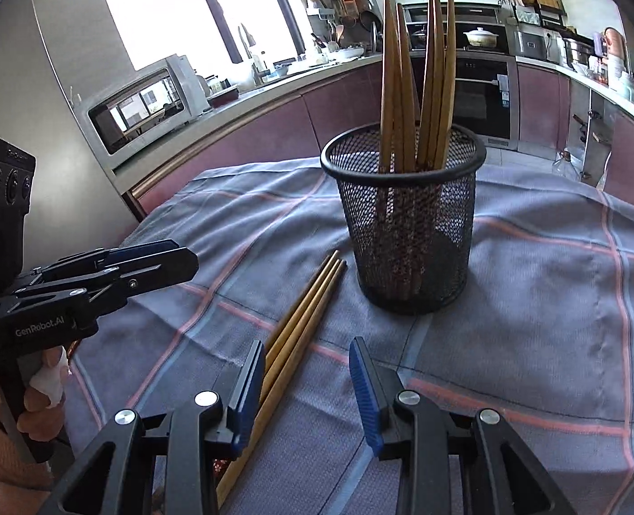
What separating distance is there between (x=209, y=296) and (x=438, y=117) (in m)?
0.222

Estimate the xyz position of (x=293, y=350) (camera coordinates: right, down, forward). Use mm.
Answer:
(-14, 58, 164)

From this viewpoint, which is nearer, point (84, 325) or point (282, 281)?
point (84, 325)

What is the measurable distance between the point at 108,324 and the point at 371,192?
0.305m

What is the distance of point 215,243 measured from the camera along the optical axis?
0.922 ft

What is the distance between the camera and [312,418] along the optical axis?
13.3 cm

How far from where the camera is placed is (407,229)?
127mm

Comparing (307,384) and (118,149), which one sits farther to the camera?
(118,149)

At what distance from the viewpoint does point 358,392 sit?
9.5 cm

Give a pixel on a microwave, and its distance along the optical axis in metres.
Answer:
(143, 104), 0.606 metres

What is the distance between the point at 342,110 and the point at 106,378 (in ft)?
4.305

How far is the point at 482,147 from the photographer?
11.2 cm

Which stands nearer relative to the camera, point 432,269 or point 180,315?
point 432,269

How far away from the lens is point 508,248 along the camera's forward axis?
6.97 inches

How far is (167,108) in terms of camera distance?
669mm

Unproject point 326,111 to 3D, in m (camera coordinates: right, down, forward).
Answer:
(0.047, -0.629, 1.071)

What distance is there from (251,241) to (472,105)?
220.9cm

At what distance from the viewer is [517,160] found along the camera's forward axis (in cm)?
156.2
